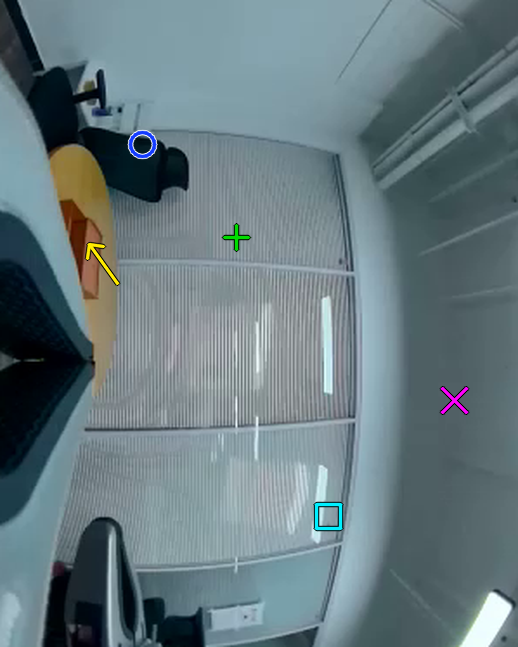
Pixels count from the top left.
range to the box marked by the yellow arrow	0.75 m
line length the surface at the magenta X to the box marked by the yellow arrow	3.02 m
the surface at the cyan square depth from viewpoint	1.76 m
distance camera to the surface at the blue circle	1.48 m
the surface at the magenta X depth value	2.21 m
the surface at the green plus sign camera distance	1.81 m
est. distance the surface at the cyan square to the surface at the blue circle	3.05 m
